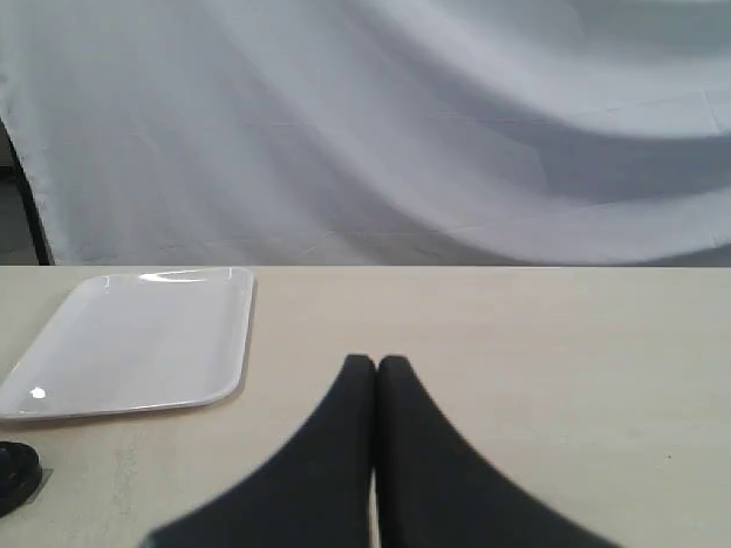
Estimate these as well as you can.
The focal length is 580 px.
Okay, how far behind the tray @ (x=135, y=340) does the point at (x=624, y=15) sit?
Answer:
About 119 millimetres.
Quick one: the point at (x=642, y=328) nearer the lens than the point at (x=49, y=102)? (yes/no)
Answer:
yes
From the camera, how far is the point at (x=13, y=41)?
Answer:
It's roughly 696 millimetres from the lens.
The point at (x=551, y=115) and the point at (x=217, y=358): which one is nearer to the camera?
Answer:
The point at (x=217, y=358), by the look of it.
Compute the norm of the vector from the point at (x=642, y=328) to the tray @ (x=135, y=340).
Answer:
About 501 millimetres.
